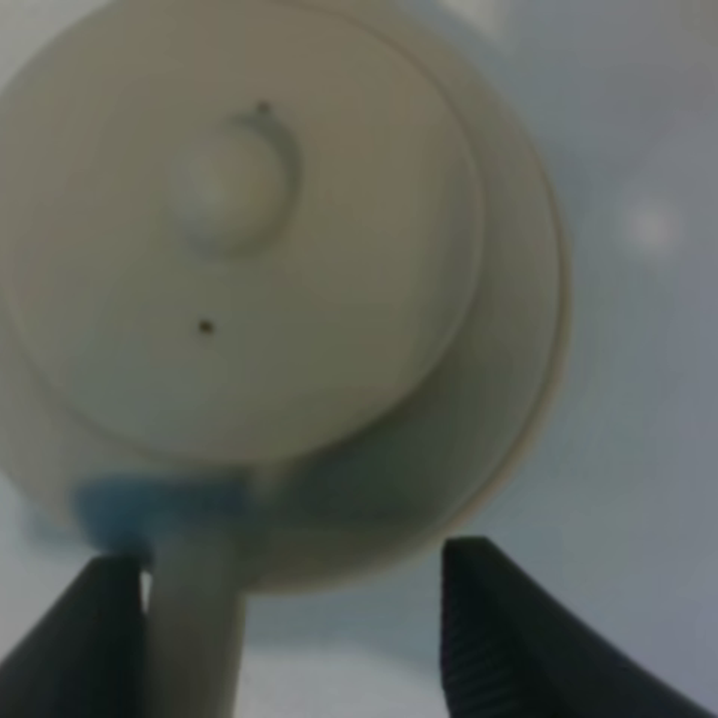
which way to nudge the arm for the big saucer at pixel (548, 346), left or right Right
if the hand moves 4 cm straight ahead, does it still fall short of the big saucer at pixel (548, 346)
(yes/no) Yes
